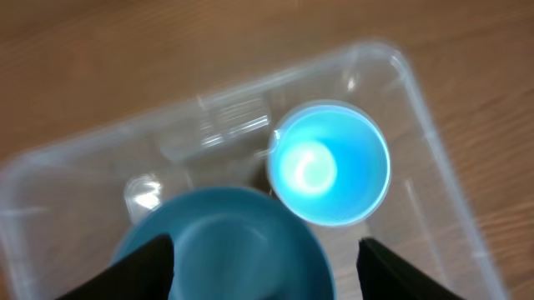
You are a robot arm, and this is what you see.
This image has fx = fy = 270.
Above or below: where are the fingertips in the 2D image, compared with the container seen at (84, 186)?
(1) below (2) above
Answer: (1) below
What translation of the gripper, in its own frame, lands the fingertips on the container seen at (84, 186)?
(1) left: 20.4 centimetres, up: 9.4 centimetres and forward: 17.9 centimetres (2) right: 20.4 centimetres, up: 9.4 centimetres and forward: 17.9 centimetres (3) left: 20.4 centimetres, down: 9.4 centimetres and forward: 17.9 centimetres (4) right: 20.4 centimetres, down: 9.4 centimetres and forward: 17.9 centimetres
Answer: (3) left: 20.4 centimetres, down: 9.4 centimetres and forward: 17.9 centimetres
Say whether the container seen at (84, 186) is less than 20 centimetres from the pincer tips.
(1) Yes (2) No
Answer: (2) No
